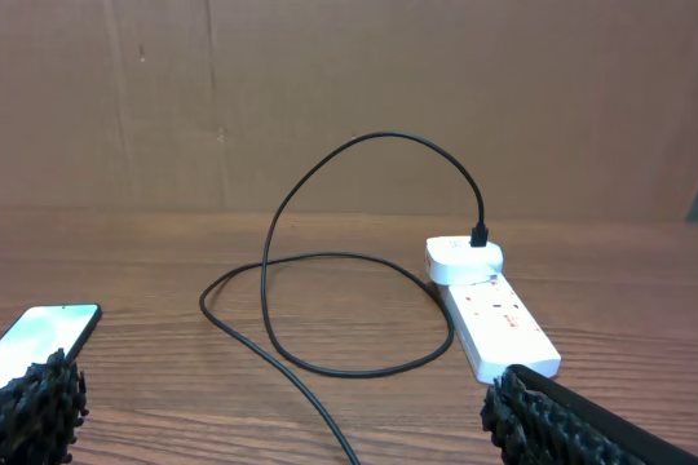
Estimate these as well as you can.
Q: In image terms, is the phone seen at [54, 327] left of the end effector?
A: yep
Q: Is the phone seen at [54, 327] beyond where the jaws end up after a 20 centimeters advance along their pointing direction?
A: yep
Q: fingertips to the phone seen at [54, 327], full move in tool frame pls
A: left by 22.6 centimeters, down by 17.2 centimeters and forward by 24.2 centimeters
